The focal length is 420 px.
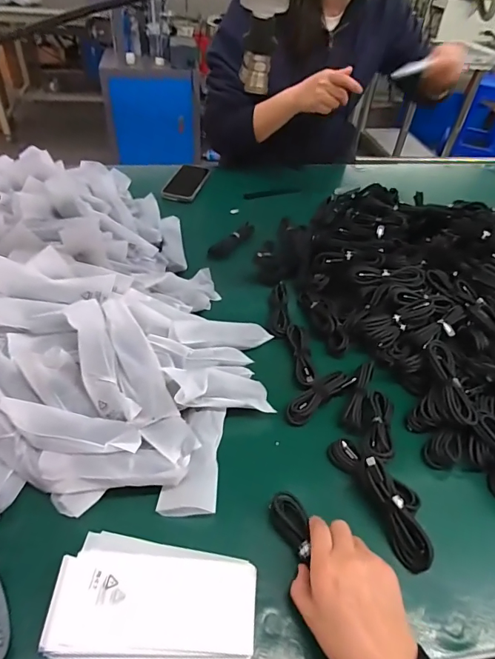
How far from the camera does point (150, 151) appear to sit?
2.202 meters

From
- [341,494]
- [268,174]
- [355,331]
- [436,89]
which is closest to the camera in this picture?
[341,494]

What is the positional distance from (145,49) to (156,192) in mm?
1604

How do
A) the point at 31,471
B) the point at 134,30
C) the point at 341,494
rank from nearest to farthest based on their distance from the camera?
the point at 31,471 < the point at 341,494 < the point at 134,30

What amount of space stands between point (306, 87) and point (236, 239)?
1.130 feet

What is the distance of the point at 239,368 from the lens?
1.841ft

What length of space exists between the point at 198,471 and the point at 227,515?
60mm

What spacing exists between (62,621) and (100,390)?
211 millimetres

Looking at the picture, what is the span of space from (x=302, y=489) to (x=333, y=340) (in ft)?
0.747

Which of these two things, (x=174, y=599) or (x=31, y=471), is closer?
(x=174, y=599)

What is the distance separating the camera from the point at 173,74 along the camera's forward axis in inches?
78.91

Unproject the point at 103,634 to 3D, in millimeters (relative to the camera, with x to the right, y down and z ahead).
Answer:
(-126, 266, 370)

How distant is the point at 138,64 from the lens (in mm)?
2049

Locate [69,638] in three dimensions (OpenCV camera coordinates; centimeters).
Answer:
(-15.2, 26.3, 36.1)

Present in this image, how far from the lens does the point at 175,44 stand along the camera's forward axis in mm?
1923

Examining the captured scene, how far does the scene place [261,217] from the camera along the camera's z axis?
91.6 cm

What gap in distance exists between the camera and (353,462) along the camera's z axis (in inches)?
19.69

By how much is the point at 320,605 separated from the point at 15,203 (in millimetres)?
645

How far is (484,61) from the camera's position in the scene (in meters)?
2.088

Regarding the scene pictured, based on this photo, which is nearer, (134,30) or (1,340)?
(1,340)

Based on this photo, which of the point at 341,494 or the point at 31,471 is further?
the point at 341,494

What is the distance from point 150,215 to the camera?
827 millimetres

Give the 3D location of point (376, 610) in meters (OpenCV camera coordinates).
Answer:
(0.104, 0.227, 0.349)
